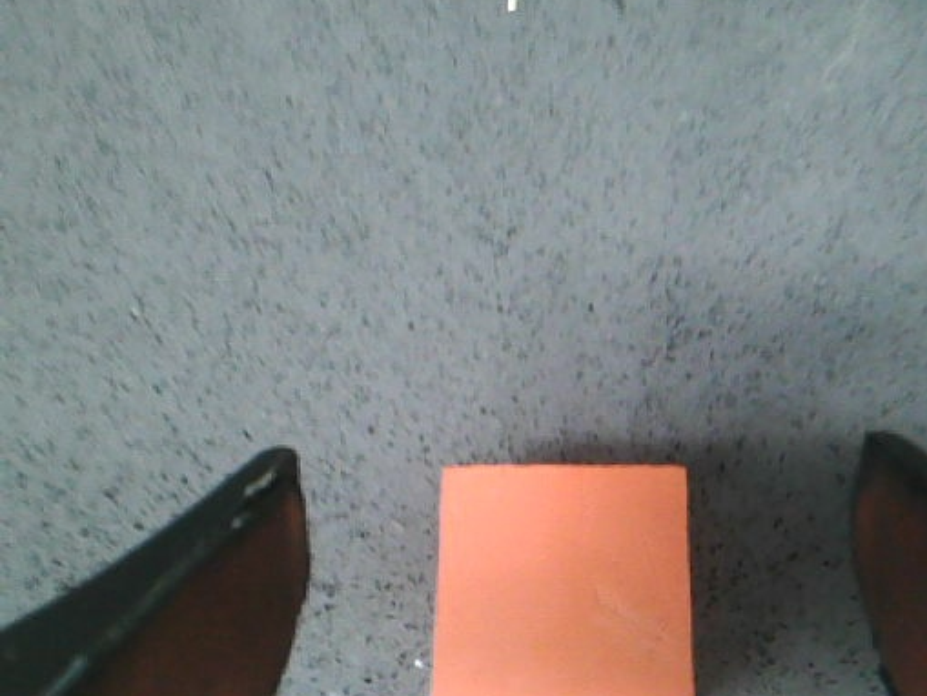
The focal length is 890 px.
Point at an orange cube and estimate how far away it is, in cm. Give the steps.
Pixel: (565, 594)
Edge pixels: (438, 593), (689, 593)
Apparent span = 689 - 438 = 251 px
Physical span: about 5.7 cm
Distance = focal length * physical span / apparent span = 890 * 5.7 / 251 = 20.2 cm
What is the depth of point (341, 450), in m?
0.278
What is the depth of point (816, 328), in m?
0.296
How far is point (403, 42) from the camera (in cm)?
34.0
